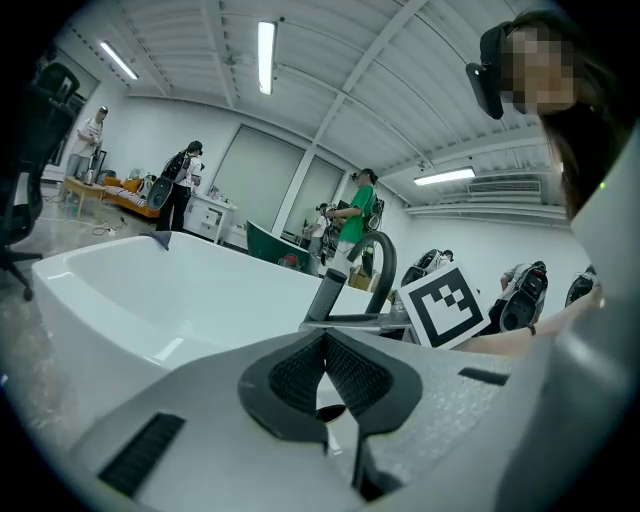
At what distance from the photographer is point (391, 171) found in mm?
2915

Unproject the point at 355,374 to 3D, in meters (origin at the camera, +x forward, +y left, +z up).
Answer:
(0.077, -0.021, -0.073)

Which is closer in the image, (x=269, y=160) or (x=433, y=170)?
(x=433, y=170)

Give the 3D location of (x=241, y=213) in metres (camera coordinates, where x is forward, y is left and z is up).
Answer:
(2.934, 1.707, 0.896)

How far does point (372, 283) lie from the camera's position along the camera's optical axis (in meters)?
2.68

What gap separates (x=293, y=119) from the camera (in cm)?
247.2

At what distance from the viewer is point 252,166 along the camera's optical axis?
2791mm

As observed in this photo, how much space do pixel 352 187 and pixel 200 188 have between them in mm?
3464

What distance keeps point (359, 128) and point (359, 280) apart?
9.407ft

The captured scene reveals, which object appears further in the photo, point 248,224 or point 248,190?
point 248,190

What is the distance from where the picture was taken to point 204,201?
212.5cm

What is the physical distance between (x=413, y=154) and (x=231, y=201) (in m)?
3.72

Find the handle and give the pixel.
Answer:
[330,287]

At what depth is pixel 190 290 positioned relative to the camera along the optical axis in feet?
1.93

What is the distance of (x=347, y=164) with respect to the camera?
330.3 centimetres

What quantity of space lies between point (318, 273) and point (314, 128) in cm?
321.0

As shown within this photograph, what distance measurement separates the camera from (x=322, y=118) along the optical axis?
2247 mm

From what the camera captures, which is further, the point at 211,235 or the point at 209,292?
the point at 211,235
